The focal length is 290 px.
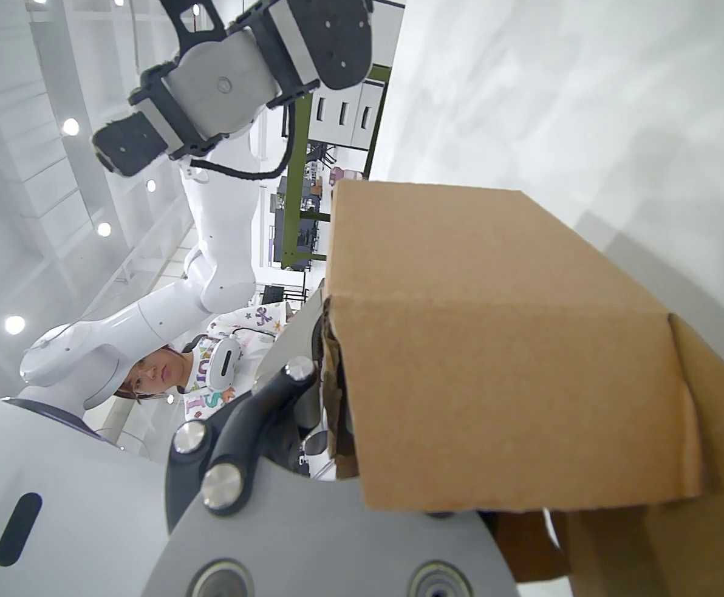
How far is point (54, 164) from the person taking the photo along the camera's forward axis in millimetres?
3299

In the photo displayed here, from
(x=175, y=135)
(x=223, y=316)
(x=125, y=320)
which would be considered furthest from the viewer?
(x=223, y=316)

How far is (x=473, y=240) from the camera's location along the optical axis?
0.08 meters

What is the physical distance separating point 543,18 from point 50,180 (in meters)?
5.46

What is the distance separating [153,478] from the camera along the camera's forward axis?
373mm

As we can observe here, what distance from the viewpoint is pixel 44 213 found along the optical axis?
333.9 centimetres

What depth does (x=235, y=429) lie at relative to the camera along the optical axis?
0.218ft

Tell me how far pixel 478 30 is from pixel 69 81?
17.735 feet

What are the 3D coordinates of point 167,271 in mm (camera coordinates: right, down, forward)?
(-3687, -517, 5222)

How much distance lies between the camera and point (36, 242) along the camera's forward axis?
11.019ft

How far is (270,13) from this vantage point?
0.421ft

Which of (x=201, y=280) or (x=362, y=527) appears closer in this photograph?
(x=362, y=527)

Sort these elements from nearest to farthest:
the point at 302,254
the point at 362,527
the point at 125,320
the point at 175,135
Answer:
the point at 362,527
the point at 175,135
the point at 125,320
the point at 302,254

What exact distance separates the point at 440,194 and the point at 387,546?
10.9 cm

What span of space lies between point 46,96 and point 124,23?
1525 millimetres

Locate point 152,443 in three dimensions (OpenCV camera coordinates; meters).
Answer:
(-2.918, 2.019, 3.858)

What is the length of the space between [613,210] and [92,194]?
5833mm

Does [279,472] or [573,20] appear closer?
[279,472]

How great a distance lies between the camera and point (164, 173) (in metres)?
5.01

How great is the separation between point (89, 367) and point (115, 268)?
17.574 ft

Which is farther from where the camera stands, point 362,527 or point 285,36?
point 285,36

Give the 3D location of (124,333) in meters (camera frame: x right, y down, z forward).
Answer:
(-0.388, 0.057, 0.445)

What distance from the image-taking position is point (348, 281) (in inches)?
2.46
